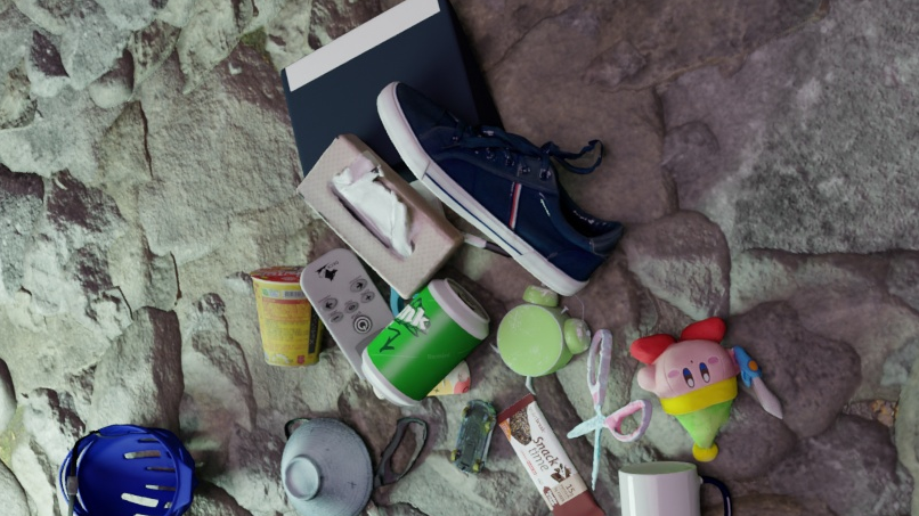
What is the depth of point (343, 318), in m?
1.218
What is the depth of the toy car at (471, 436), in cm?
120.2
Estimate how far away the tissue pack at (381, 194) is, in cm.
115.4
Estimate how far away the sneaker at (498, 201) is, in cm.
107.4
